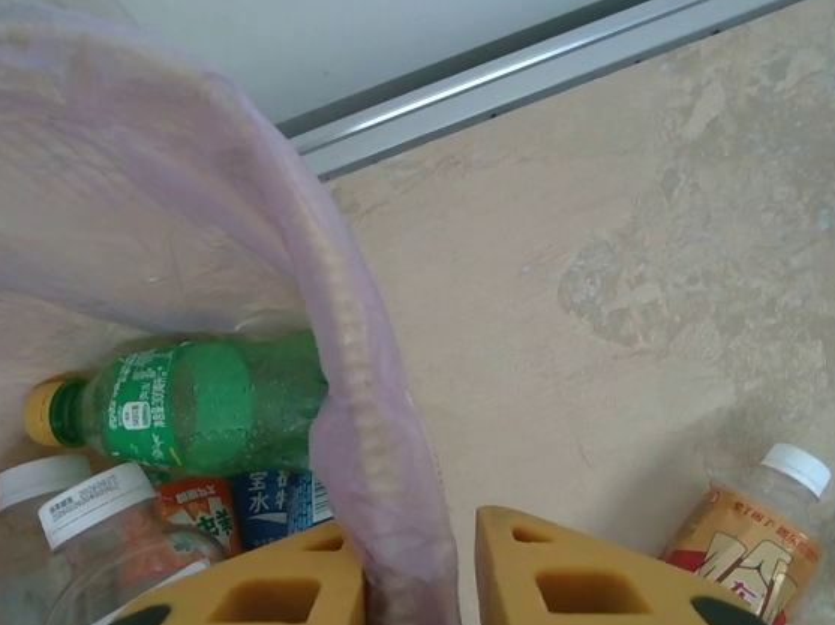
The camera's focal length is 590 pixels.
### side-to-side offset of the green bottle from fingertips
3.5 in left.

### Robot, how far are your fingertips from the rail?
Roughly 16.4 in.

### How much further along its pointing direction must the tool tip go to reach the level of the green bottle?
Roughly 4.8 in.

